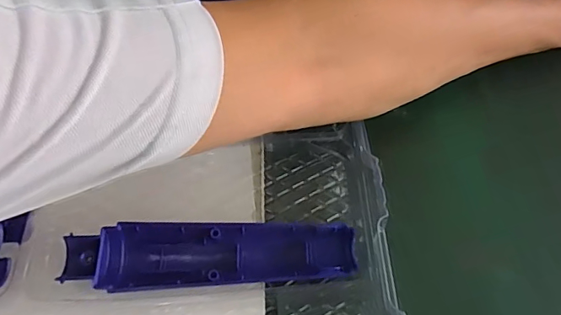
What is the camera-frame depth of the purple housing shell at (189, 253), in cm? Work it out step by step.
Edge pixels: (66, 257), (354, 257)
Actual size across the line of sight ≈ 17.3 cm
Size in the image = 354 − 66 = 288 px
Focal length ≈ 480 px
Distance = focal length × actual size ÷ size in the image = 480 × 17.3 ÷ 288 = 28.8 cm
